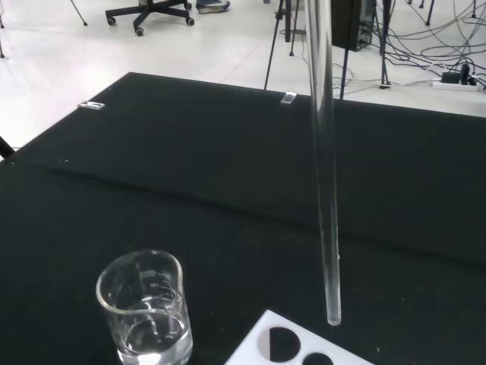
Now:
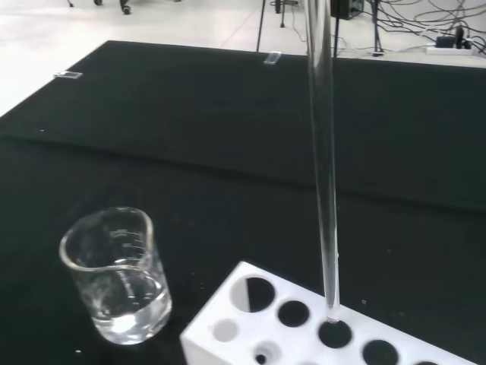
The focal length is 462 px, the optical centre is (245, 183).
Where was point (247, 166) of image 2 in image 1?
[264, 206]
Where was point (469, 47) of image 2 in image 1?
[474, 84]
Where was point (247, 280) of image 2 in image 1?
[271, 329]
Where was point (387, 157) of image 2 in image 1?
[400, 204]
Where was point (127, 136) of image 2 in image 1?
[149, 170]
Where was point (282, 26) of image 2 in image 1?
[292, 54]
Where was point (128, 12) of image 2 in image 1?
[141, 34]
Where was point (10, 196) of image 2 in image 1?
[36, 226]
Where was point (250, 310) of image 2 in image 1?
[273, 358]
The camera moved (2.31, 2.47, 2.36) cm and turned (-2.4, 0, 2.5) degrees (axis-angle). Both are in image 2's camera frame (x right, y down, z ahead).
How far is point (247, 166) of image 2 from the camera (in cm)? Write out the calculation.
Match in image 1: (264, 206)
Lens distortion: small
Corrected for the turn = (264, 206) rotated by (2.4, 0, -2.5) degrees = (265, 186)
Disparity in y = 186 - 166 = 20 px
Pixels from centre = 186 - 183 = 3 px
Depth = (focal length * move down - pixels from centre * move ahead) / disparity = (462 * 2.47 - 3 * 2.36) / 20 = (1141.14 - 7.08) / 20 = 1134.06 / 20 = 56.7 cm
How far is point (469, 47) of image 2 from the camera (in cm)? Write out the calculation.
Match in image 1: (474, 84)
Lens distortion: small
Corrected for the turn = (474, 84) rotated by (2.4, 0, -2.5) degrees = (471, 54)
Disparity in y = 54 - 47 = 7 px, too small to triangulate
Depth by eye: about 251.1 cm
